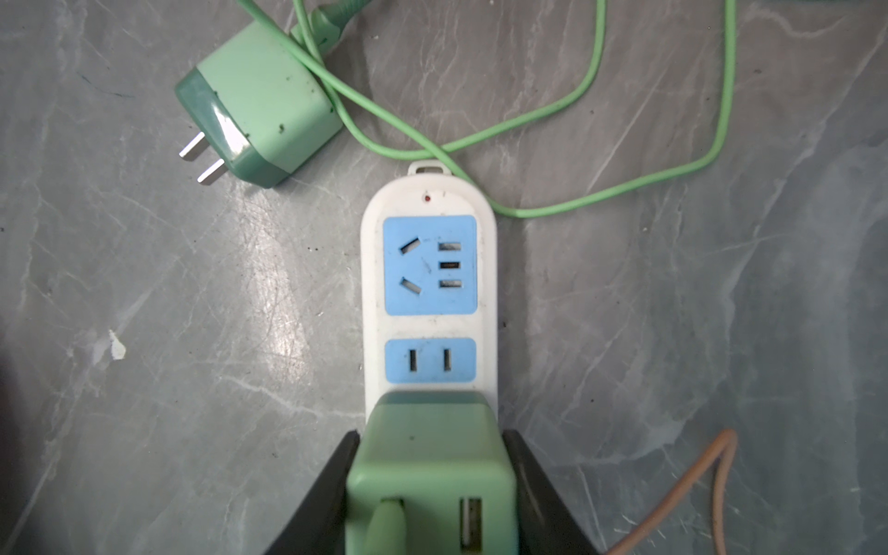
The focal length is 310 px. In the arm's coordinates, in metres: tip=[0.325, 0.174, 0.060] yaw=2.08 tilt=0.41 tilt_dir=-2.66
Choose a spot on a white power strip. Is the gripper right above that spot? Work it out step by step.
White power strip: at (375, 288)
Spot straight below the gripper: (436, 448)
Error right in the picture ≈ -0.023 m
Error up in the picture ≈ 0.044 m
Picture right, in the arm's axes = (cos(yaw), sin(yaw)) = (cos(2.08), sin(2.08)) = (-0.487, 0.873)
Picture up, in the arm's axes = (-sin(yaw), cos(yaw)) = (-0.873, -0.487)
Move = error right * picture right + error up * picture up = -0.023 * (-0.487, 0.873) + 0.044 * (-0.873, -0.487) = (-0.027, -0.042) m
Target = tip + move = (0.325, 0.174) + (-0.027, -0.042) = (0.298, 0.132) m
Length of the move = sqrt((-0.027)^2 + (-0.042)^2) = 0.050 m
Lined up (within 0.02 m)? 0.050 >= 0.02, so no
